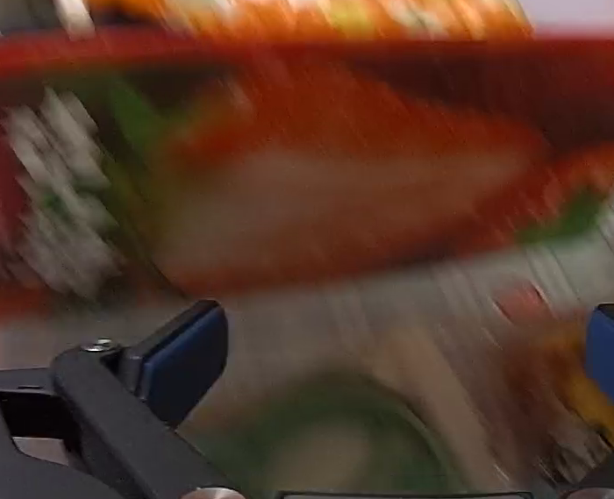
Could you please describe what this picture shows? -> A motion-blurred close-up shows a dark gripper with blue pads in front of a large red package with a food-like picture on it, with green and brown shapes below.
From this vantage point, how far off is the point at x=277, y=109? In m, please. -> 0.201 metres
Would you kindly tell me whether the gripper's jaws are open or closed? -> Wide open
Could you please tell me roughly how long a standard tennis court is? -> A standard tennis court is about 23.8 metres (78 feet) long.
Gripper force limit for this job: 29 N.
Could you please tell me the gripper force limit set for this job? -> 29 N
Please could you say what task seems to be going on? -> The gripper seems to be moving among packaged goods, perhaps to pick one up.
